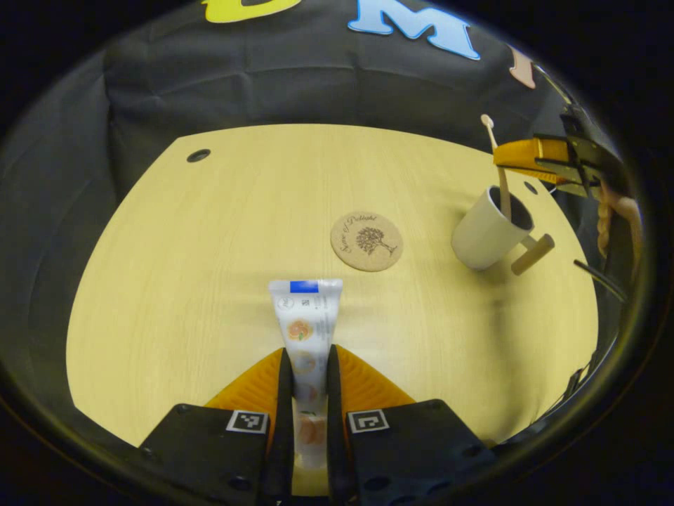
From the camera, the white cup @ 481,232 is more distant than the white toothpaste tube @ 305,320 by one hundred twenty-six millimetres.
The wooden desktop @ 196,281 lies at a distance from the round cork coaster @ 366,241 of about two hundred thirty millimetres.
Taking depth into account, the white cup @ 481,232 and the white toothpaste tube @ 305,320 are two hundred fifty-two millimetres apart.
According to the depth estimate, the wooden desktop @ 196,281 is two hundred thirty-nine millimetres from the camera.
